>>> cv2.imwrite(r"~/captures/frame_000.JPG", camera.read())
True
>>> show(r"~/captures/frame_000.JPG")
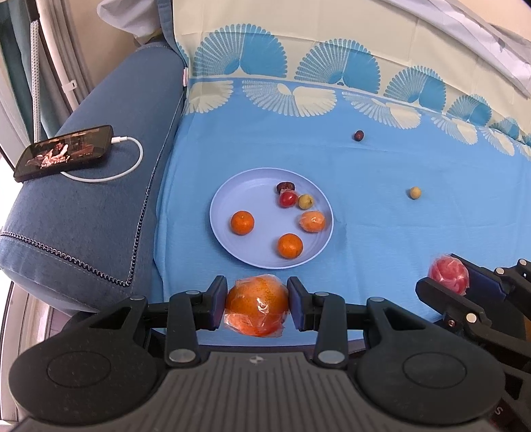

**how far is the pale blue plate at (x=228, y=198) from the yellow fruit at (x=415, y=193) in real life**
Roughly 0.375 m

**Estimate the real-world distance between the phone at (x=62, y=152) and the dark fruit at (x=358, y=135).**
Roughly 0.589 m

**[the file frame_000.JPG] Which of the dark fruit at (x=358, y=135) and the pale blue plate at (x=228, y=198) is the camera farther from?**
The dark fruit

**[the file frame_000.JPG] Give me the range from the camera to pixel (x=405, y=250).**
Roughly 0.396 m

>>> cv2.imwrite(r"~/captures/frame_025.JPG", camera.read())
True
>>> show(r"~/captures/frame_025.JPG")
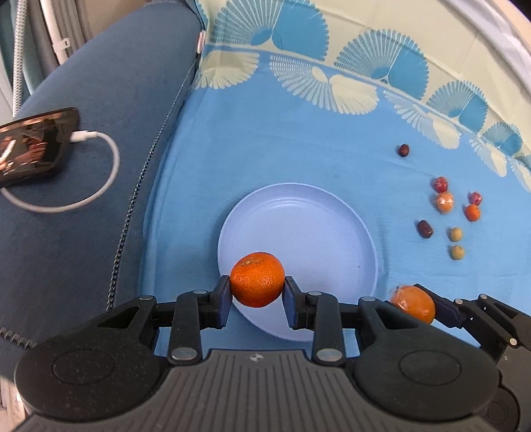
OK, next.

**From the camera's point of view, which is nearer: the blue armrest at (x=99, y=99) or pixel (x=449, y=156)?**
The blue armrest at (x=99, y=99)

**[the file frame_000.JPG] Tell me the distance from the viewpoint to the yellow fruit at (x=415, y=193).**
Roughly 0.461 m

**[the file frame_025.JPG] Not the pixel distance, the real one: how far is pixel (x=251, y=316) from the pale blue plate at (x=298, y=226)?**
Roughly 0.130 m

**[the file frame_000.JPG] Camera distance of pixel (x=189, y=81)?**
Roughly 0.603 m

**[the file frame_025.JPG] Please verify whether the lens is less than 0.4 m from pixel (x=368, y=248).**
Yes

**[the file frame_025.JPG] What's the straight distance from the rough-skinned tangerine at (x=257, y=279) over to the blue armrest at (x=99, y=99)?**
Roughly 0.241 m

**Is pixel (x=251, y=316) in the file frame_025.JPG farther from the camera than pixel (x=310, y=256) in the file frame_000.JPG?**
No

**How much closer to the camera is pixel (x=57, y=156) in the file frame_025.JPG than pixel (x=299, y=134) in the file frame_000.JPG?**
0.427 m

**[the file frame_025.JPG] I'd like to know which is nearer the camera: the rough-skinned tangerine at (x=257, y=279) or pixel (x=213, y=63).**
The rough-skinned tangerine at (x=257, y=279)

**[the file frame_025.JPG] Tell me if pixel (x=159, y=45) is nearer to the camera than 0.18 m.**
No

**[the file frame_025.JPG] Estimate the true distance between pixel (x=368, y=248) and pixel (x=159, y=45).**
Roughly 0.428 m

